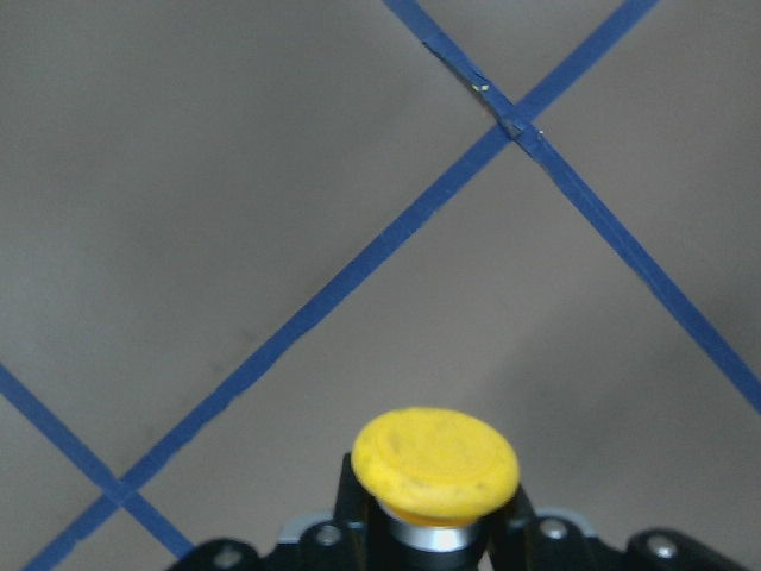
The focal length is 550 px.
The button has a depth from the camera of 120 mm.
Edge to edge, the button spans 38 mm.
